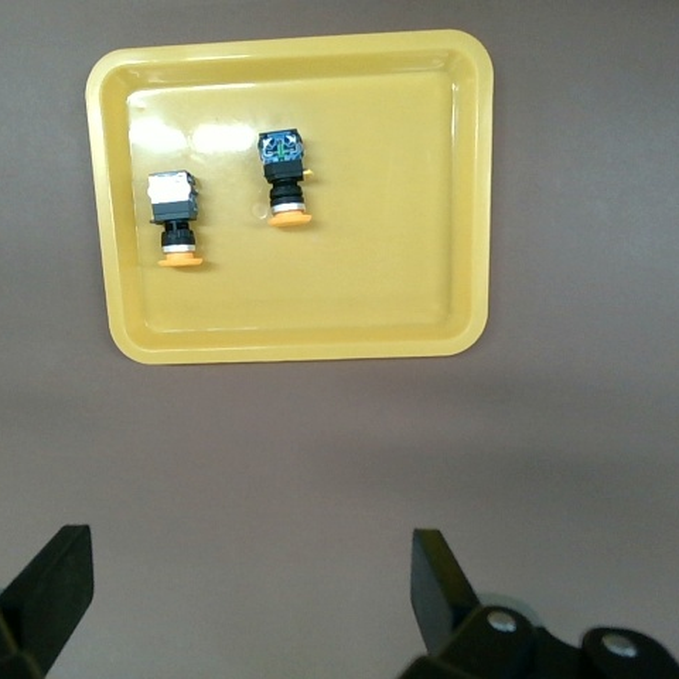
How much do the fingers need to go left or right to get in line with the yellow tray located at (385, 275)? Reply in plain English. That's 9.8 centimetres right.
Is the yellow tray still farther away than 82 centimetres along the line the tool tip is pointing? no
